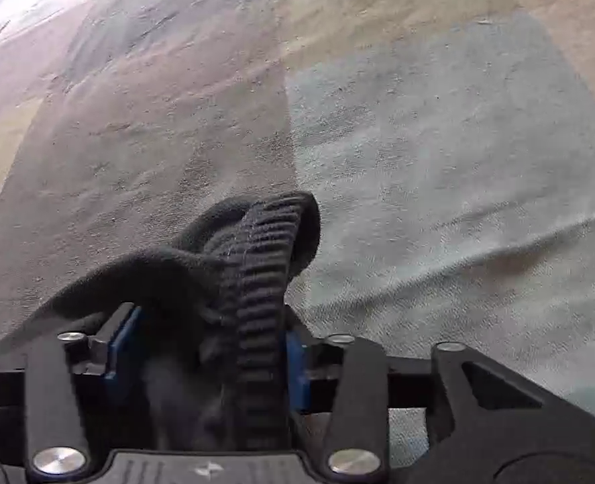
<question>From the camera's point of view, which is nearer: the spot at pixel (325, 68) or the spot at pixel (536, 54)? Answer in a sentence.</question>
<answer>For the spot at pixel (325, 68) versus the spot at pixel (536, 54), closer to the camera is the spot at pixel (536, 54).</answer>
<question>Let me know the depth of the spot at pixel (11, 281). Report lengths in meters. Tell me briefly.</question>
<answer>The spot at pixel (11, 281) sits 0.285 m from the camera.</answer>
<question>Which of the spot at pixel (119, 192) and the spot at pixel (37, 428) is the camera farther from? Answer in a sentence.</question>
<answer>Comparing the spot at pixel (119, 192) with the spot at pixel (37, 428), the object at greater depth is the spot at pixel (119, 192).</answer>
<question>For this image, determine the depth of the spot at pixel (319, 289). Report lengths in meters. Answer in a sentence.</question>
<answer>As far as I can tell, the spot at pixel (319, 289) is 0.218 m from the camera.</answer>
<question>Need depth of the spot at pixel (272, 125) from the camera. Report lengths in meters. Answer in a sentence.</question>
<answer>The spot at pixel (272, 125) is at a depth of 0.294 m.</answer>
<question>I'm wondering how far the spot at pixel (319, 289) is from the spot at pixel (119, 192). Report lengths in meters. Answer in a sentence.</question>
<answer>The straight-line distance between the spot at pixel (119, 192) and the spot at pixel (319, 289) is 0.157 m.</answer>
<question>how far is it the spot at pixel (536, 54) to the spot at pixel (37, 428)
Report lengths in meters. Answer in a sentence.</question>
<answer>The spot at pixel (37, 428) lies at a distance from the spot at pixel (536, 54) of about 0.301 m.</answer>
